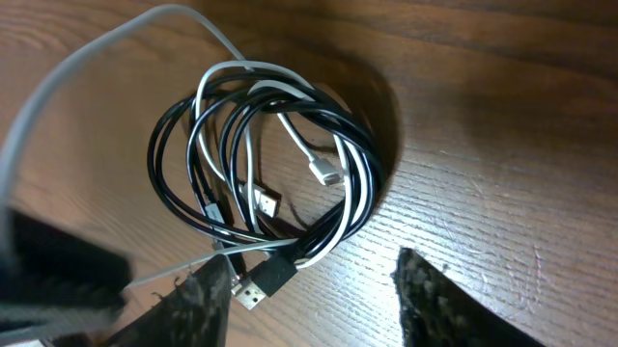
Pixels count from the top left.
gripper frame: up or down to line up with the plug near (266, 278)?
Down
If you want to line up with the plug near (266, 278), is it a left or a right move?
Left
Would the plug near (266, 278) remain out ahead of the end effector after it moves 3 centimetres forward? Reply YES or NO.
YES
